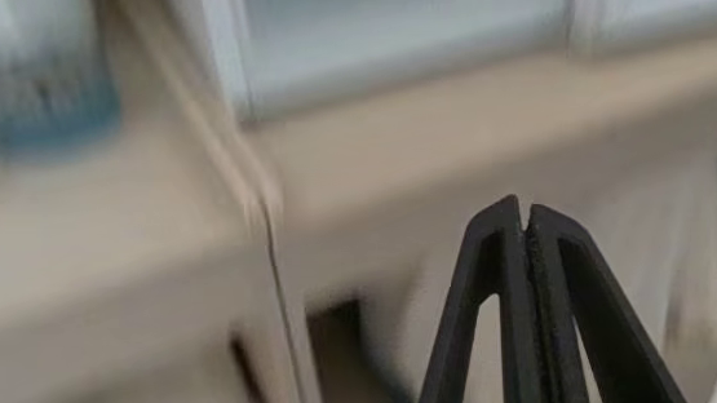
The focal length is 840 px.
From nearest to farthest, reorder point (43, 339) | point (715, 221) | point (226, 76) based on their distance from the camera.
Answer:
1. point (43, 339)
2. point (226, 76)
3. point (715, 221)

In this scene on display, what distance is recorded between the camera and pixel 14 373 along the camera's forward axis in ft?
2.123

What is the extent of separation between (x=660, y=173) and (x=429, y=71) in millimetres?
264

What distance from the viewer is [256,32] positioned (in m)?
0.827

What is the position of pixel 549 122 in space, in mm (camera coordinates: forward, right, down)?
(781, 180, -74)

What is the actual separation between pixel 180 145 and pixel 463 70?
0.285m

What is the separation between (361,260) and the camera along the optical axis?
2.426 feet

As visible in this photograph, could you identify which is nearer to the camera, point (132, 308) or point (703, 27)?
point (132, 308)

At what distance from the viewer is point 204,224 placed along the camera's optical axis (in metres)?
0.692

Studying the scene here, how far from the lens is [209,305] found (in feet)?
2.277

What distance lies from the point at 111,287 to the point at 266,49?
273 millimetres

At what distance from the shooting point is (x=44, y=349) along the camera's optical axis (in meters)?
0.646

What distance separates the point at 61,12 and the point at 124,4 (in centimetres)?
9.8

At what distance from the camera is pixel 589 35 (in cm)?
82.8

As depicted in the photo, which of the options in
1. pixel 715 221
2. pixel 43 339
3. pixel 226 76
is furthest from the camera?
pixel 715 221

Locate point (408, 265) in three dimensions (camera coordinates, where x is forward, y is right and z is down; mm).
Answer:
(766, 47, 58)

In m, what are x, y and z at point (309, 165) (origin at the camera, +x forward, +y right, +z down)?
(0.750, -0.040, -0.030)

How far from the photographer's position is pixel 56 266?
0.670 metres

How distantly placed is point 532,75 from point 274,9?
264mm

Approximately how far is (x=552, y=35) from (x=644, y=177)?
0.175m

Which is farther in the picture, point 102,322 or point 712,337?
point 712,337

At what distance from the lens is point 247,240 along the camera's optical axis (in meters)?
0.668

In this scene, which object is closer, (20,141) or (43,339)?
(43,339)
